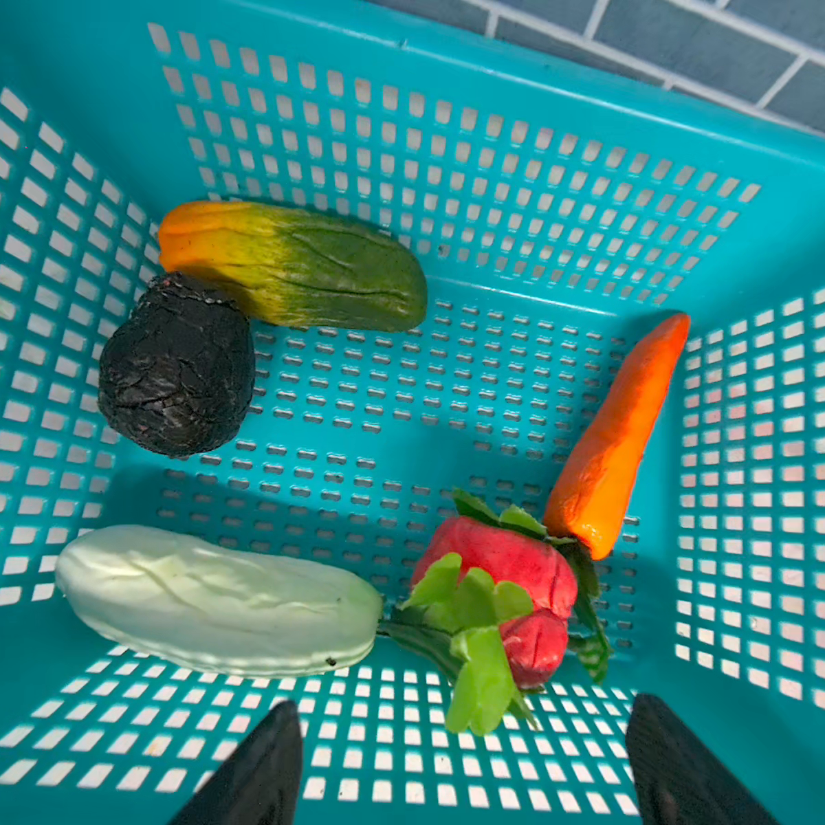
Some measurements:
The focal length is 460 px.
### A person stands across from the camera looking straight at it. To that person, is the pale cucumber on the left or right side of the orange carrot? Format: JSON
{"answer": "right"}

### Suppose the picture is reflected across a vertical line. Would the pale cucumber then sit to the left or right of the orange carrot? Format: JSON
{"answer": "right"}

